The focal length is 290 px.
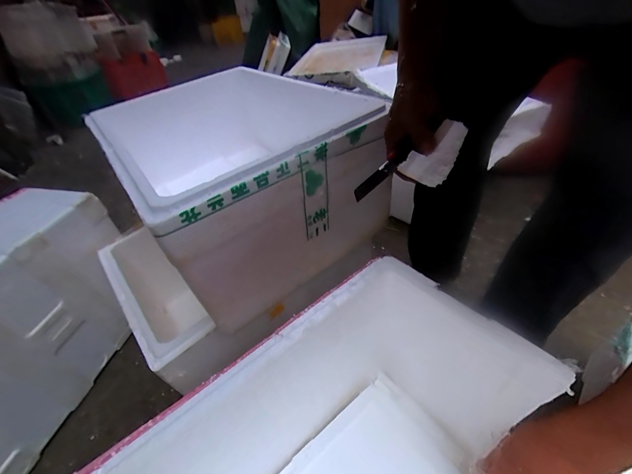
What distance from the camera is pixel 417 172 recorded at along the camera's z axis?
1.296 feet

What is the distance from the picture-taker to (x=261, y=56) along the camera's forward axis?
1.929 meters

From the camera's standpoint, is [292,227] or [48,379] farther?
[48,379]

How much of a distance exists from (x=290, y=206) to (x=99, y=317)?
0.704 meters

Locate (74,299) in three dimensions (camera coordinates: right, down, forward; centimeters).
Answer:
(-60.7, 15.7, 73.3)

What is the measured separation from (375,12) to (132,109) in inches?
64.24

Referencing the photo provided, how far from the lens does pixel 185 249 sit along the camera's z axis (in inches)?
14.77

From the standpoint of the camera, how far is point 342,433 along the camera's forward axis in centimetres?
49.6

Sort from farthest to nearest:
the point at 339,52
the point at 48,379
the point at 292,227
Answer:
1. the point at 339,52
2. the point at 48,379
3. the point at 292,227

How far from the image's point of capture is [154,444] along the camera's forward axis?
277mm

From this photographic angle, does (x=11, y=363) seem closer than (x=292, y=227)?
No

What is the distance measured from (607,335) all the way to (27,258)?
1439 millimetres

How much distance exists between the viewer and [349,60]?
5.473ft

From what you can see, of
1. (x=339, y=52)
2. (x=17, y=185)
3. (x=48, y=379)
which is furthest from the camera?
(x=17, y=185)

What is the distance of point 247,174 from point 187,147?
1.907ft

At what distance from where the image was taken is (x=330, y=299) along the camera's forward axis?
1.256 ft

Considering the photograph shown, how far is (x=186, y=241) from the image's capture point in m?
0.370

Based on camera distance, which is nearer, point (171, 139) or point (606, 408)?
point (606, 408)

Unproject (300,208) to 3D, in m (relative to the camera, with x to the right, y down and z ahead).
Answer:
(-0.024, -0.046, 0.469)

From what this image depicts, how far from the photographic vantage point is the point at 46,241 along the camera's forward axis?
0.674 m

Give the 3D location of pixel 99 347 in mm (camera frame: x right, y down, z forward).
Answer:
(-602, 306, 810)

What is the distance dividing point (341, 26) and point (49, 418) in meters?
2.440

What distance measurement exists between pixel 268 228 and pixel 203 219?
0.339 feet
